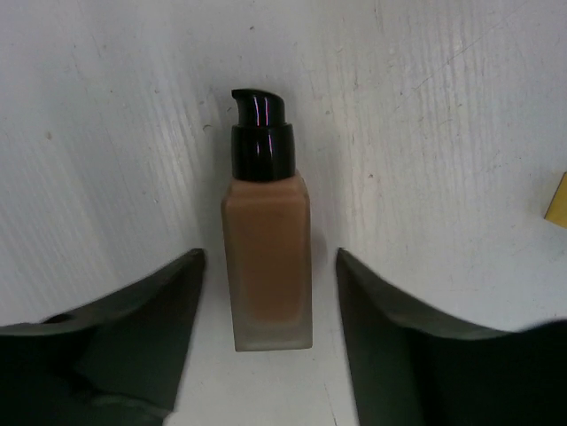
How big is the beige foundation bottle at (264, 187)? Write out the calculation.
Real size ≈ 9.8 cm
Opposite edges: (263, 91), (268, 350)
Size in the image = √((268 - 263)² + (350 - 91)²) = 259 px
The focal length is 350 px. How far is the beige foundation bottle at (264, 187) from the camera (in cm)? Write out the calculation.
Distance from the camera = focal length × real size / size in the image = 350 × 9.8 / 259 = 13.2 cm
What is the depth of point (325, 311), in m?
0.17
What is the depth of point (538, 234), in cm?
15.8
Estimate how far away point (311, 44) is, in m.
0.13
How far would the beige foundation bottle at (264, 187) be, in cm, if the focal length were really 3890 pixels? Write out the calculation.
Distance from the camera = focal length × real size / size in the image = 3890 × 9.8 / 259 = 147.2 cm
